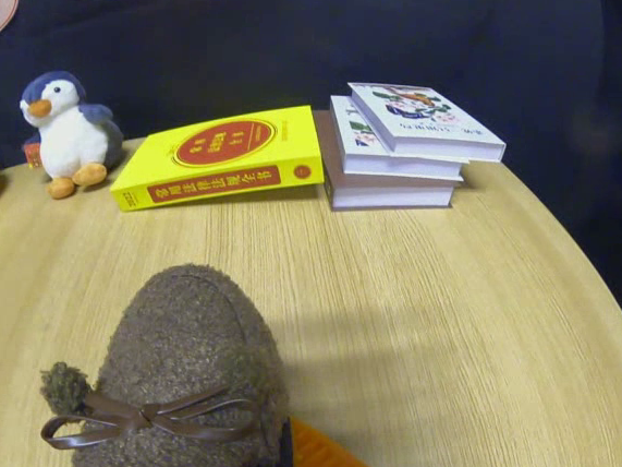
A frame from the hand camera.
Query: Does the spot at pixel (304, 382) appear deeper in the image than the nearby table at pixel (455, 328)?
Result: No.
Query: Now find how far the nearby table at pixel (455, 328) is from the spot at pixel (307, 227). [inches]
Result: ~7.7 in.
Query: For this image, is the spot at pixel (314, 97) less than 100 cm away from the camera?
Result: Yes.
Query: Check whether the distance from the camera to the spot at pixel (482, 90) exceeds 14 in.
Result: Yes.
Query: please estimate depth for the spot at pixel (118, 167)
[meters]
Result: ~0.505 m.
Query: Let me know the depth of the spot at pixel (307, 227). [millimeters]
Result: ~388 mm.
